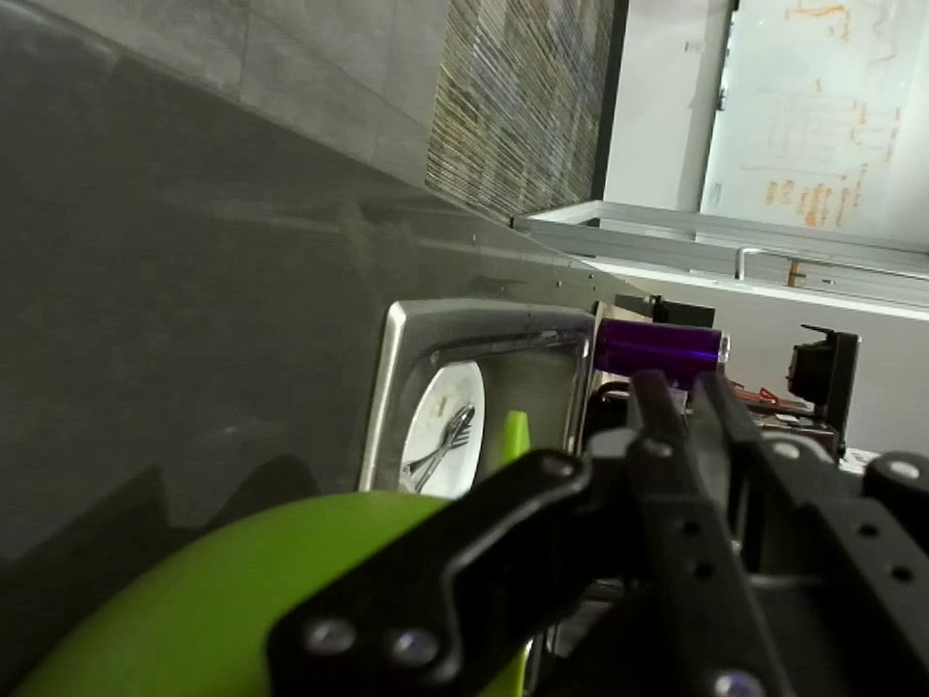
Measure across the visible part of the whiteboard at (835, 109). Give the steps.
Actual span: about 118.3 cm
Endpoints: (725, 90), (903, 121)
Span in the image = sqrt((903 - 725)^2 + (121 - 90)^2) = 181 px
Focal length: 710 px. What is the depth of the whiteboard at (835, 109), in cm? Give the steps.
Distance = focal length * actual span / span in the image = 710 * 118.3 / 181 = 464.0 cm
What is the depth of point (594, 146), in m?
5.06
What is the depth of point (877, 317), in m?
2.15
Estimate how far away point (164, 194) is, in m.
0.17
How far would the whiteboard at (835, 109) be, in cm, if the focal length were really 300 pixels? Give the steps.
Distance = focal length * actual span / span in the image = 300 * 118.3 / 181 = 196.1 cm
